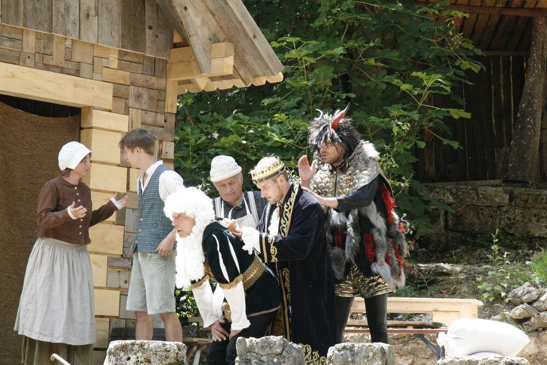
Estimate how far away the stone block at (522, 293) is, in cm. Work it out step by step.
Edge pixels: (506, 299), (542, 291)
True size ≈ 36.6 cm
Size in pixels = √((542 − 506)² + (299 − 291)²) = 37 px
Focal length ≈ 1550 px
Distance from the camera = focal length × true size / size in pixels = 1550 × 36.6 / 37 = 1533.2 cm
